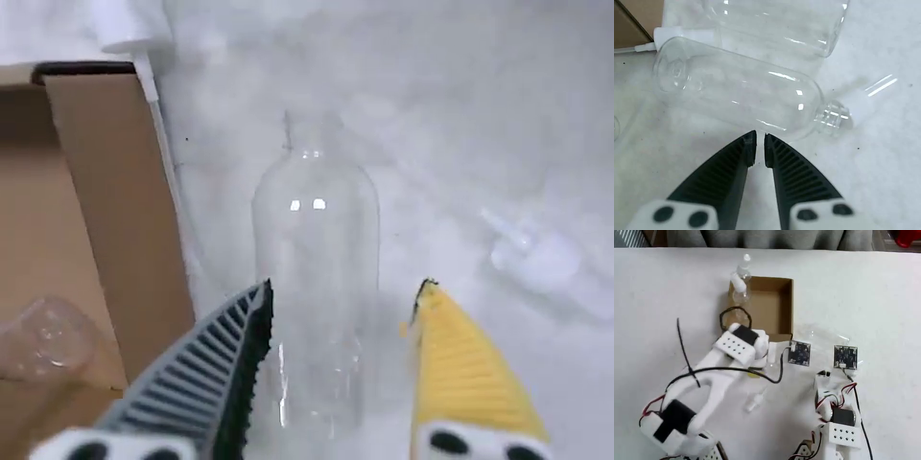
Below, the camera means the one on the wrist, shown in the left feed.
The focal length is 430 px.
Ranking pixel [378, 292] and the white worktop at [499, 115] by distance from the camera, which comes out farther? Pixel [378, 292]
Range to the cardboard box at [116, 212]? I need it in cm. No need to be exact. 15 centimeters
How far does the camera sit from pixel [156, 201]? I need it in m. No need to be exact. 0.17 meters
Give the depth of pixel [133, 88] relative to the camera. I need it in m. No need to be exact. 0.16 meters
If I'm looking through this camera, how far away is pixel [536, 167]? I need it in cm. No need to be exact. 15 centimeters
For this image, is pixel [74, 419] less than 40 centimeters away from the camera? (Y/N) Y
